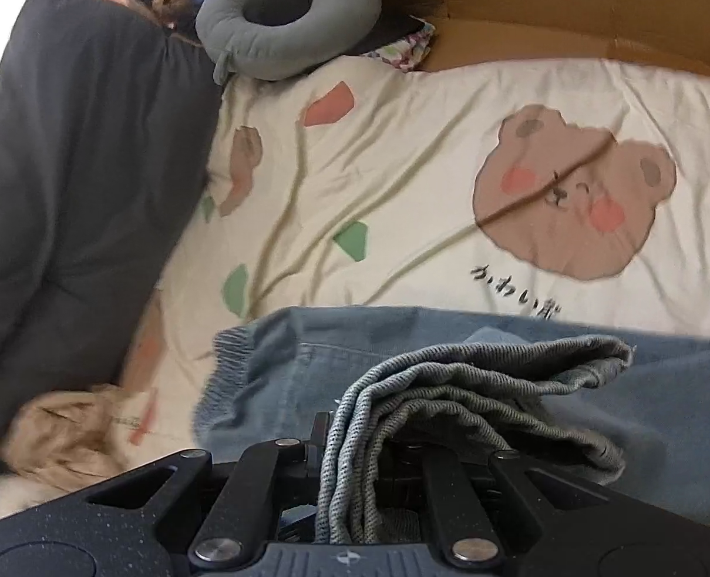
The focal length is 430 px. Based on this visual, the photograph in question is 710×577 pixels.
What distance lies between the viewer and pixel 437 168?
48.9 cm

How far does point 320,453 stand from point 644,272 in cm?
36.4

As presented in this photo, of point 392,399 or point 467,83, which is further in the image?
point 467,83

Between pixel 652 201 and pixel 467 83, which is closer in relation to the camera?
pixel 652 201

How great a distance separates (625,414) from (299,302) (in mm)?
375

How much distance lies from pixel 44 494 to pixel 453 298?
621mm

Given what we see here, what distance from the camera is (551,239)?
0.39m

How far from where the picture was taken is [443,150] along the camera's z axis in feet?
1.62

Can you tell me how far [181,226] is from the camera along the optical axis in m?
0.70

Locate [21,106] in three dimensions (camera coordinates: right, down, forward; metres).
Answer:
(-0.520, -0.298, 0.486)

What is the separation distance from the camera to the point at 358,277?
0.49m

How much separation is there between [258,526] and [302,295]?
464mm

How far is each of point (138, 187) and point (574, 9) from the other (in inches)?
28.28

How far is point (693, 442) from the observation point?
9.54 inches

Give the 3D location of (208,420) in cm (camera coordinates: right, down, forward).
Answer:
(-15.7, 14.1, 43.0)

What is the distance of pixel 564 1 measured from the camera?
1.500ft

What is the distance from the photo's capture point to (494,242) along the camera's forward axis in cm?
41.9

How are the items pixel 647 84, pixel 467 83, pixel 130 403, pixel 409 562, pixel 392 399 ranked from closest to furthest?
pixel 409 562 → pixel 392 399 → pixel 647 84 → pixel 467 83 → pixel 130 403

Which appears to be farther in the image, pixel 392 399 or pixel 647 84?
pixel 647 84

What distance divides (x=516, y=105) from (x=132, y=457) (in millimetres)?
714

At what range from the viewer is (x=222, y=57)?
1.856ft

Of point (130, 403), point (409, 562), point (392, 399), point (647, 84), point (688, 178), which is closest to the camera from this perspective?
point (409, 562)

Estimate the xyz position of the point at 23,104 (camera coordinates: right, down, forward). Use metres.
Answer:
(-0.516, -0.301, 0.486)
